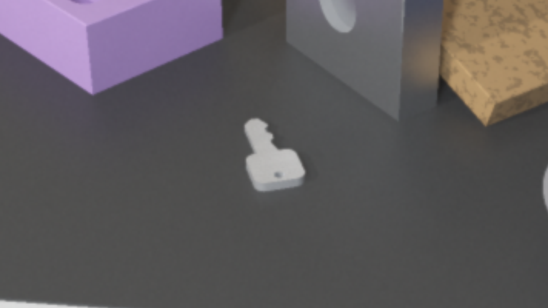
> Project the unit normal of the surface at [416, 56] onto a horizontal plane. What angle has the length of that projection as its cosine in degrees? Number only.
0
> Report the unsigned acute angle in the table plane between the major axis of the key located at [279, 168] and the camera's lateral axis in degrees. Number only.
76
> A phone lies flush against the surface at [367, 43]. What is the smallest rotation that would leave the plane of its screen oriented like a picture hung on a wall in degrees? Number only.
0
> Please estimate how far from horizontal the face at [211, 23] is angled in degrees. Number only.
90
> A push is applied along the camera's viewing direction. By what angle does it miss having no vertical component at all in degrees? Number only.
35
